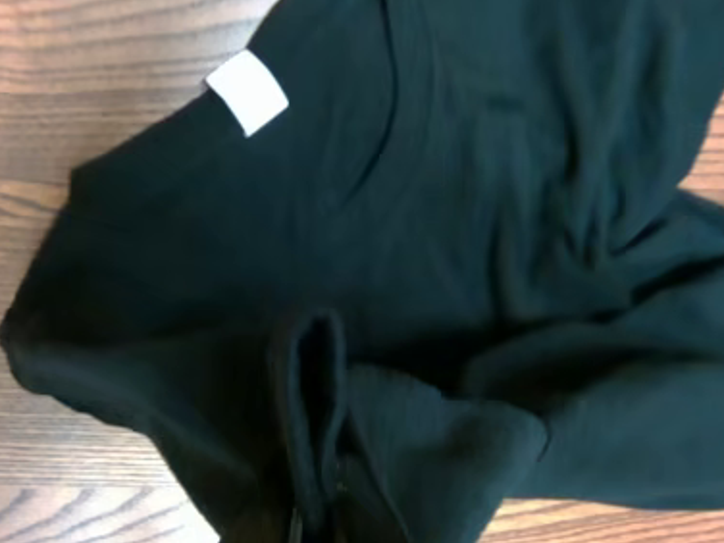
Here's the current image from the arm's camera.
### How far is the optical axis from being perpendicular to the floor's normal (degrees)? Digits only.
72

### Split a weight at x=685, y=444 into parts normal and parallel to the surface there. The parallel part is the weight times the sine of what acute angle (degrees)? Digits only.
7

